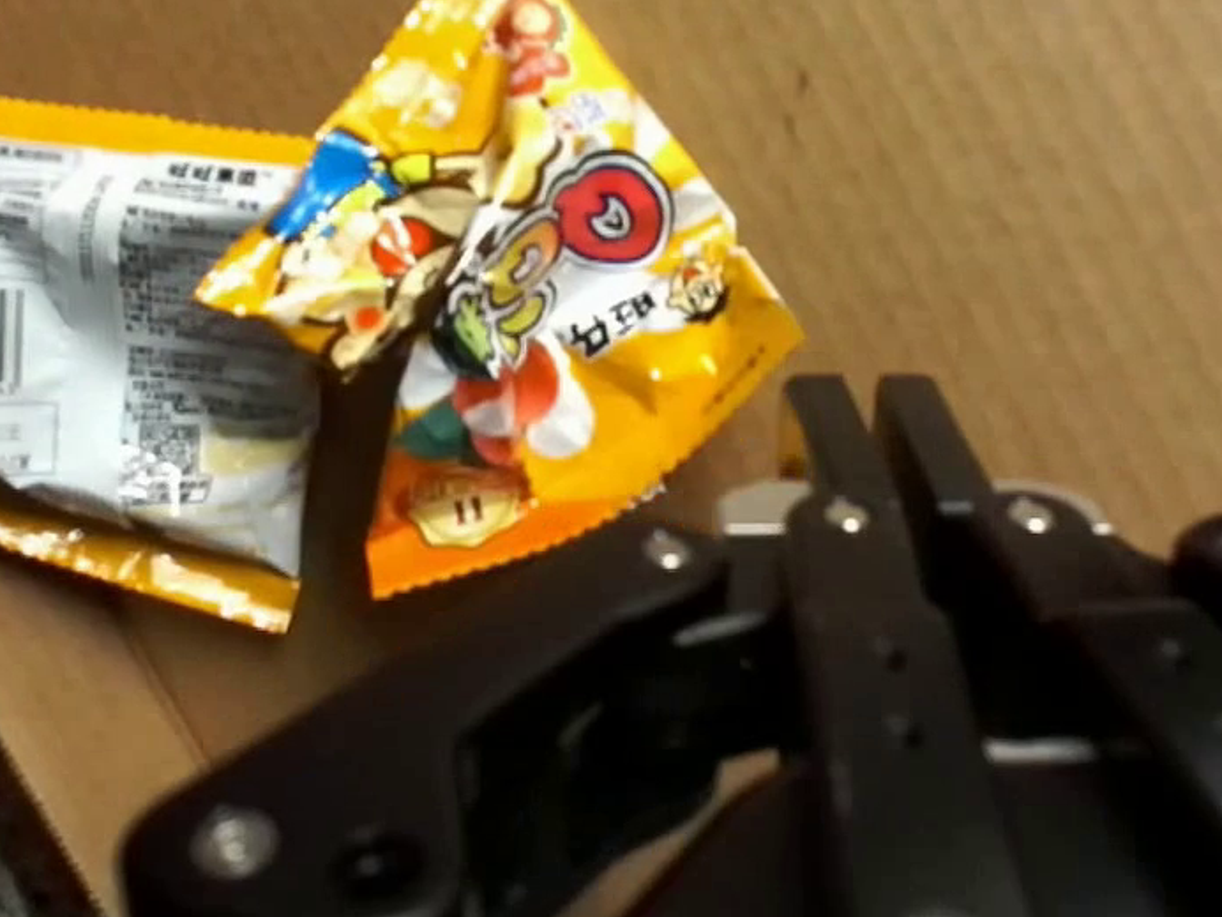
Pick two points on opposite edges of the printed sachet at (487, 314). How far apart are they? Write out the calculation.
Physical size ≈ 8.5 cm
Edge pixels: (332, 114), (633, 504)
Size in the image = √((633 − 332)² + (504 − 114)²) = 493 px
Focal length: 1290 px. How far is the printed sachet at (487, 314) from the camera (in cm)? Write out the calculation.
Depth = focal length × physical size / size in the image = 1290 × 8.5 / 493 = 22.2 cm
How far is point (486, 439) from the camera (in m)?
0.225
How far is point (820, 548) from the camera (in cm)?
12.2
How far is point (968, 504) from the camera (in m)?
0.136
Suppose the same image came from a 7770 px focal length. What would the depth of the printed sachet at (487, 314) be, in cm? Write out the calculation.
Depth = focal length × physical size / size in the image = 7770 × 8.5 / 493 = 134.0 cm
